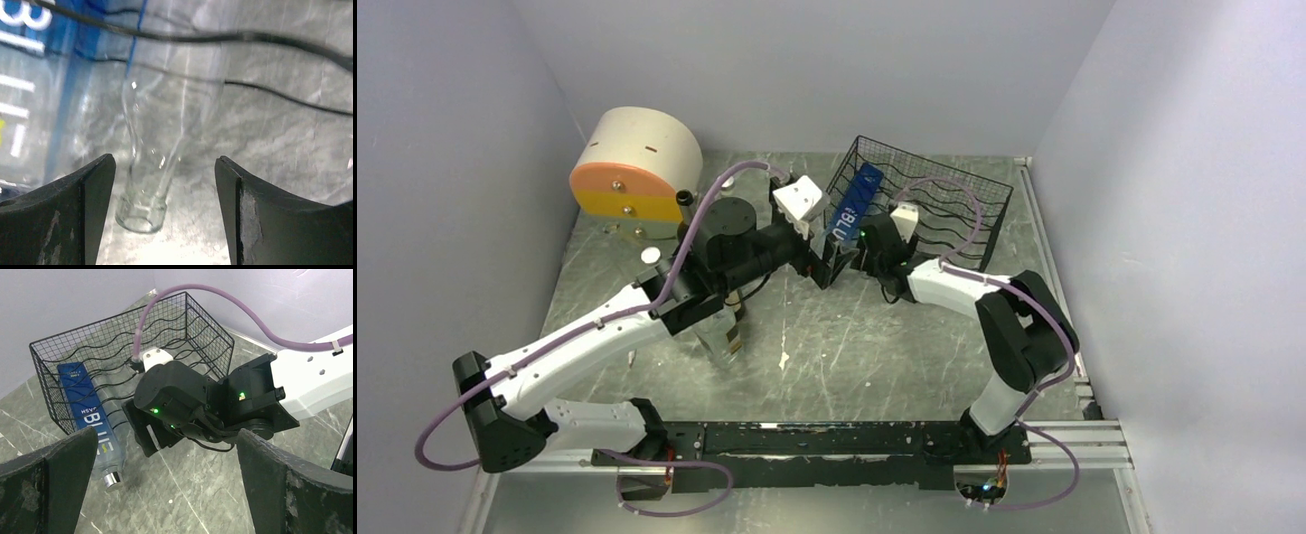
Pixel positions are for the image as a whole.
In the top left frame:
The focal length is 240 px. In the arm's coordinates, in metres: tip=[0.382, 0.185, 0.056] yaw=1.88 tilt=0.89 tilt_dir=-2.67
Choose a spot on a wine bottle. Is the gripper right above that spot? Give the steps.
Wine bottle: at (2, 94)
Going straight down, the gripper lands at: (178, 154)
Offset right in the picture ≈ -0.085 m
Offset up in the picture ≈ 0.040 m
Picture right, in the arm's axes = (cos(yaw), sin(yaw)) = (cos(1.88), sin(1.88)) = (-0.304, 0.953)
Picture up, in the arm's axes = (-sin(yaw), cos(yaw)) = (-0.953, -0.304)
Move = offset right × picture right + offset up × picture up = -0.085 × (-0.304, 0.953) + 0.040 × (-0.953, -0.304) = (-0.012, -0.093) m
Goal = tip + move = (0.382, 0.185) + (-0.012, -0.093) = (0.370, 0.092) m
Length of the move = √((-0.012)² + (-0.093)²) = 0.094 m
Lined up (within 0.02 m)? 0.094 ≥ 0.02, so no
